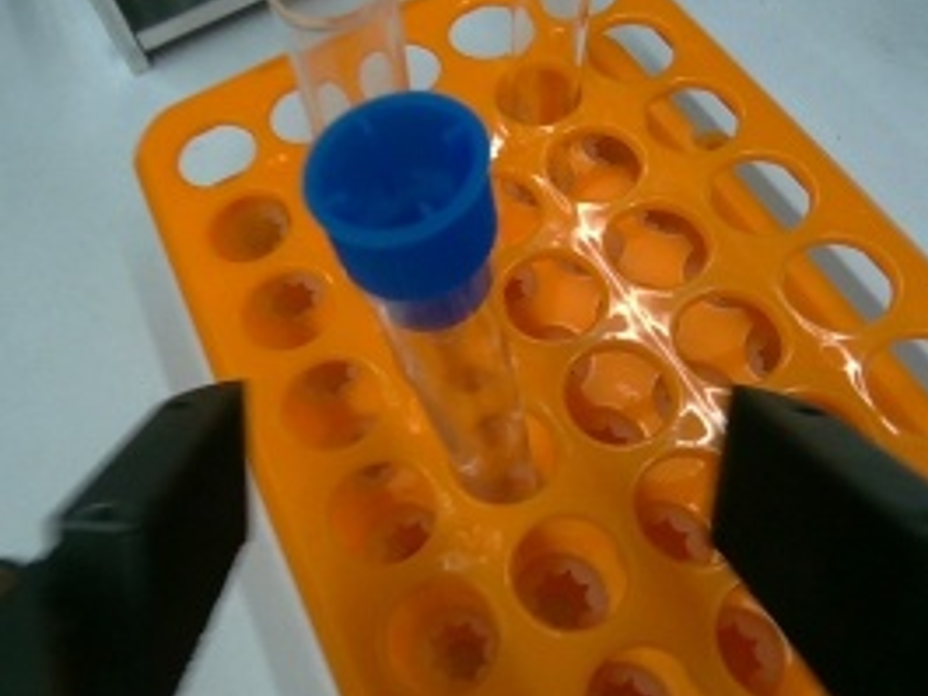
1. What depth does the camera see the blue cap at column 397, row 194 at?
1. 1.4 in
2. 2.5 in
2.
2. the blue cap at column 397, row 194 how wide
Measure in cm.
1.5 cm
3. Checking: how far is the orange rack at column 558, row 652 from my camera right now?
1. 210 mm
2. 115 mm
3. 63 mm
2.
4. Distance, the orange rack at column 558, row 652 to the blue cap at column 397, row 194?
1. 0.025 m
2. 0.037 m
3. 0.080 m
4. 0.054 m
3.
